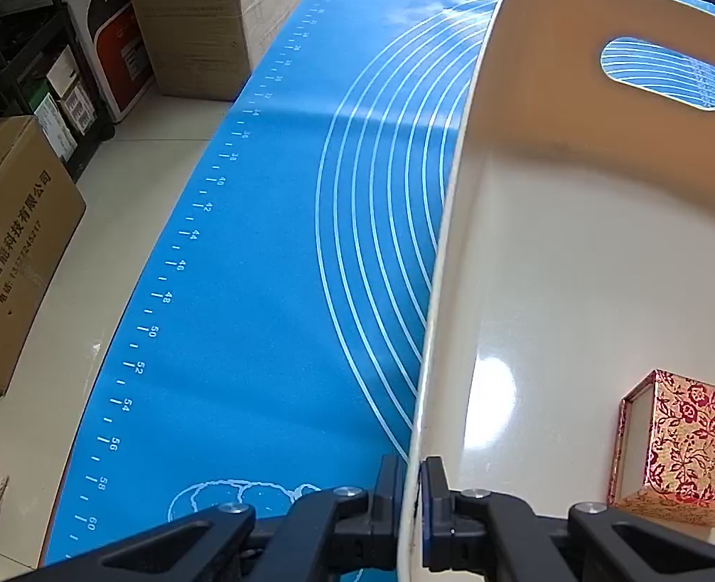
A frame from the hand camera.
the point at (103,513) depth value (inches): 8.1
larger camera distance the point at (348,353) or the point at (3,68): point at (3,68)
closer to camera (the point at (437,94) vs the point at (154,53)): point at (437,94)
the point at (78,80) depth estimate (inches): 33.9
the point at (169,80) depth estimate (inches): 40.1
